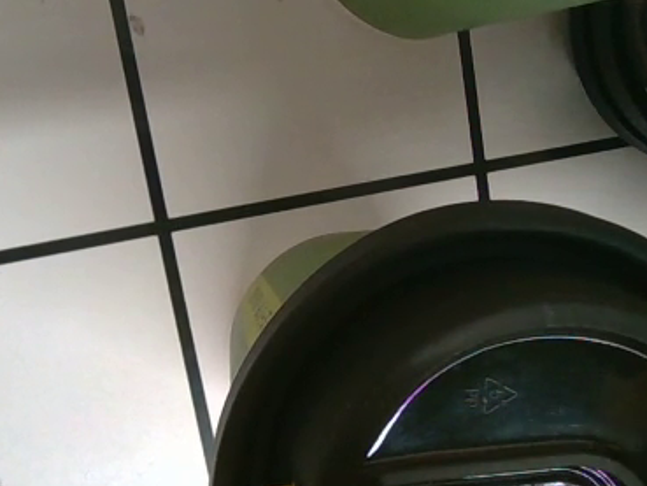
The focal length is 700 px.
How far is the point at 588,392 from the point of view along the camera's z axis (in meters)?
0.09

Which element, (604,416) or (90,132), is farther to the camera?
(90,132)

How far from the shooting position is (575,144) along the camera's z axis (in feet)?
0.75

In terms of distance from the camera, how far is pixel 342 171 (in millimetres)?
210

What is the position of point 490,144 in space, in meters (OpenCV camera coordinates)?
(0.052, -0.031, 0.221)

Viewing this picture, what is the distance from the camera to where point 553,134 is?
22.5 cm

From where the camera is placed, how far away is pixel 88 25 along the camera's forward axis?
19.0 centimetres

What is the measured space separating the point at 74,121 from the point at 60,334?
0.196 feet

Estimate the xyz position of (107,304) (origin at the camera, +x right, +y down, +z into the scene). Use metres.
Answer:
(-0.062, 0.018, 0.198)

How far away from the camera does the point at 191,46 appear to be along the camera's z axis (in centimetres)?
19.7

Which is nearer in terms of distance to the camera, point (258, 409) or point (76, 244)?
point (258, 409)

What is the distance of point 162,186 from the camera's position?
198 mm

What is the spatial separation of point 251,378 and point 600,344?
1.86 inches

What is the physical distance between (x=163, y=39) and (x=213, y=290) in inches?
2.84

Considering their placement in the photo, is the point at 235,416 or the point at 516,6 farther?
the point at 516,6

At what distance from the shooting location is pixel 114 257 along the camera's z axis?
19.7 centimetres

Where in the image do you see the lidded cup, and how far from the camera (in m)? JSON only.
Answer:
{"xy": [526, 434], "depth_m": 0.095}

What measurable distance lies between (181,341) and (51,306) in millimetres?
38
